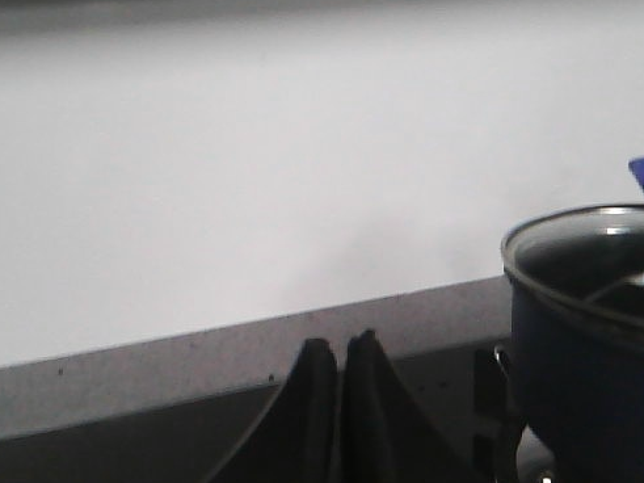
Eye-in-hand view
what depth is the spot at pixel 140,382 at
49.8 cm.
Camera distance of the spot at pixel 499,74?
52.8 cm.
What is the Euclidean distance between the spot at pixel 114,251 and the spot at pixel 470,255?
30.7 cm.
